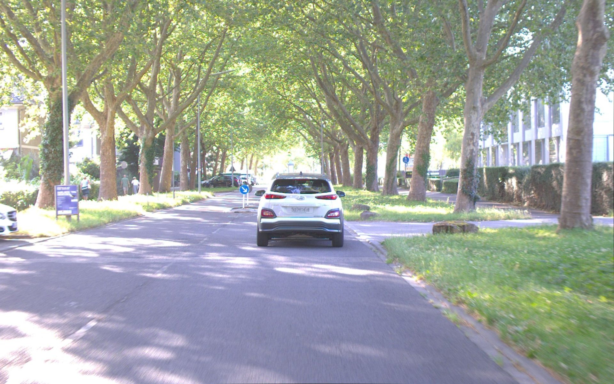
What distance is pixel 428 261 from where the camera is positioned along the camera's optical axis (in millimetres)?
17555

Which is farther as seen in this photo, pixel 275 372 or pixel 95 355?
pixel 95 355

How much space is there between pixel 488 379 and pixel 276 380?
64.1 inches

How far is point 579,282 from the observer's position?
13828mm

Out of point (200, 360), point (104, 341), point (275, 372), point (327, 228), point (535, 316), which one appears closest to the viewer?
point (275, 372)

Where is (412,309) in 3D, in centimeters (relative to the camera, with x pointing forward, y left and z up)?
(1251, -123, -138)

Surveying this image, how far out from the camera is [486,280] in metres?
14.0

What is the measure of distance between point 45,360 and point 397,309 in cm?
483

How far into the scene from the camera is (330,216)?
21.8 m

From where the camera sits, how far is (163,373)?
848 centimetres

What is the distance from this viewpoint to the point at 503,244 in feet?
69.0

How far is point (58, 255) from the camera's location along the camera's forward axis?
2078cm

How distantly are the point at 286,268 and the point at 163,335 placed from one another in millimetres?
7271

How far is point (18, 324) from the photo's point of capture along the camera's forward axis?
11207mm

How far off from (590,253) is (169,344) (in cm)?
1057

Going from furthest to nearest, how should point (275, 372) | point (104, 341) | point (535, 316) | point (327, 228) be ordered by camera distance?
point (327, 228)
point (535, 316)
point (104, 341)
point (275, 372)

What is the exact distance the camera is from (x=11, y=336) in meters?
10.5

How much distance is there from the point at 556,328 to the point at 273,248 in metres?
12.6

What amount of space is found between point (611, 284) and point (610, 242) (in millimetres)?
7433

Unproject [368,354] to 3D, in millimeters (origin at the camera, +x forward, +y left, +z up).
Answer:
(9470, -550, -1428)

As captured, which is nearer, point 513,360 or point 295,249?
point 513,360

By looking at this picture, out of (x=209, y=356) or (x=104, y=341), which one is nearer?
(x=209, y=356)

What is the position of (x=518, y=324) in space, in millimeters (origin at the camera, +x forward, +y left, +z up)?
(10292, -2004, -1277)
